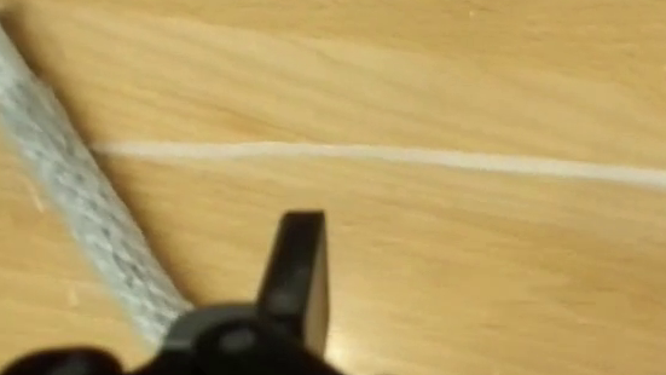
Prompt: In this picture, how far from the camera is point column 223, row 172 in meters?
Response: 0.270 m.

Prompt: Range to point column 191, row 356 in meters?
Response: 0.115 m.

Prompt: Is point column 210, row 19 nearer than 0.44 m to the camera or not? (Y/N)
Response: Y.

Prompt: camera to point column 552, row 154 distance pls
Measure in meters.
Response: 0.247 m.

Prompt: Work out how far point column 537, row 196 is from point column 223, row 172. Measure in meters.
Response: 0.093 m.

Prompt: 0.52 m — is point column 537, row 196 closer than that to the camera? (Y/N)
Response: Y.

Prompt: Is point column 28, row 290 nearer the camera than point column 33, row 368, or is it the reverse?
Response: Point column 33, row 368.

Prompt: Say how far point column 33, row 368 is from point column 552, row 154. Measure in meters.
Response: 0.172 m.

